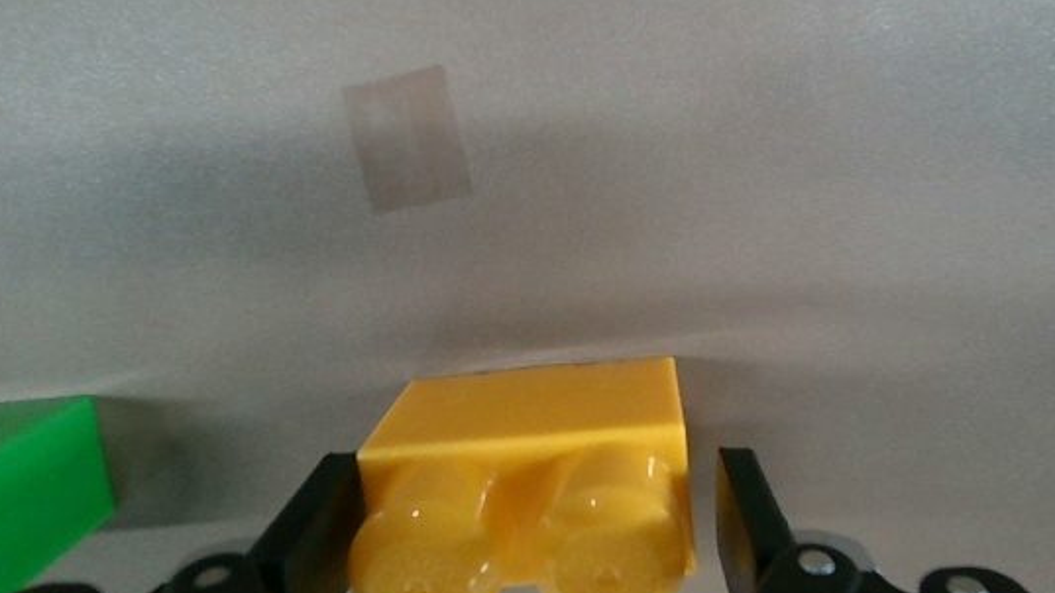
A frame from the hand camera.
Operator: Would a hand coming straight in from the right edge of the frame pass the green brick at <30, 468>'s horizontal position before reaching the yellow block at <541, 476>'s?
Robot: no
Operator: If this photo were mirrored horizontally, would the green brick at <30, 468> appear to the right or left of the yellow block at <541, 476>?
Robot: right
